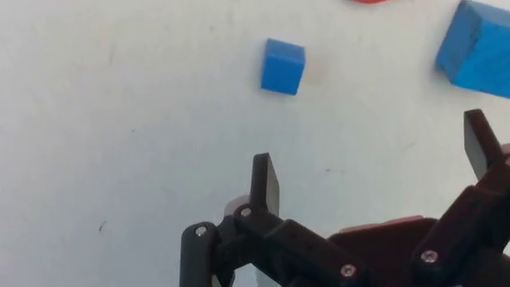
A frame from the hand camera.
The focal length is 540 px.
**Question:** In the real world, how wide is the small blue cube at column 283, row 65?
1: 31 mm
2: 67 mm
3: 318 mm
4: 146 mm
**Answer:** 1

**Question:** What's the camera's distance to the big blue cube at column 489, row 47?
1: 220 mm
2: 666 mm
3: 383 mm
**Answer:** 3

